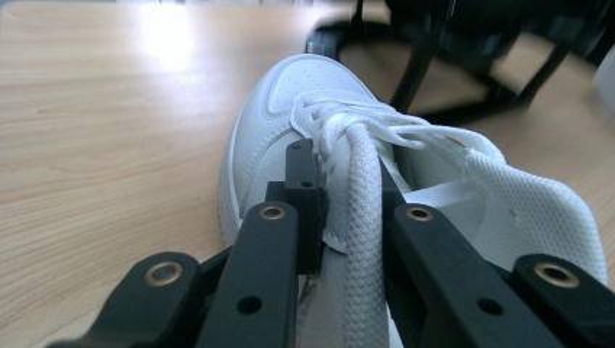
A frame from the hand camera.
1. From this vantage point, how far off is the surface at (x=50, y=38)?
around 11.8 in
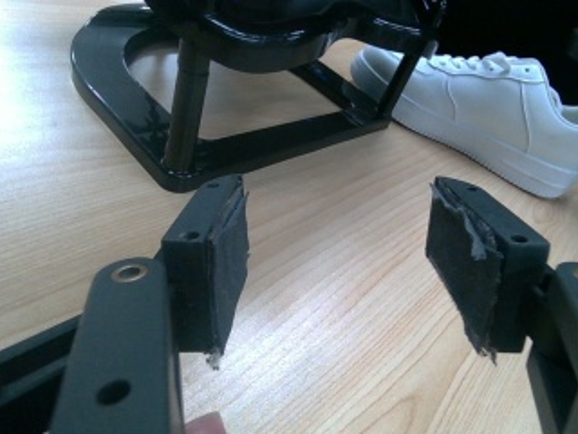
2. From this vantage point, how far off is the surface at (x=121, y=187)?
around 9.3 in
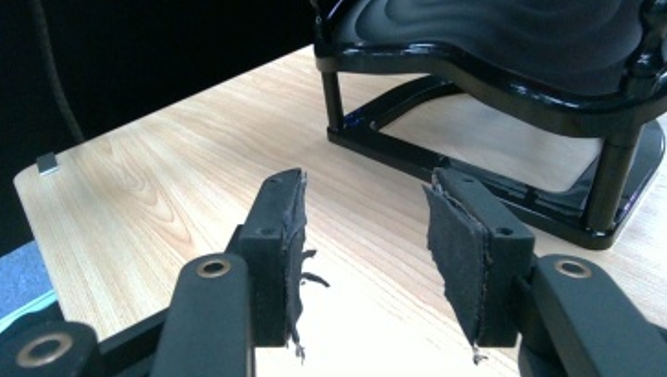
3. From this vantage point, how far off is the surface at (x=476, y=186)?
around 3.6 in
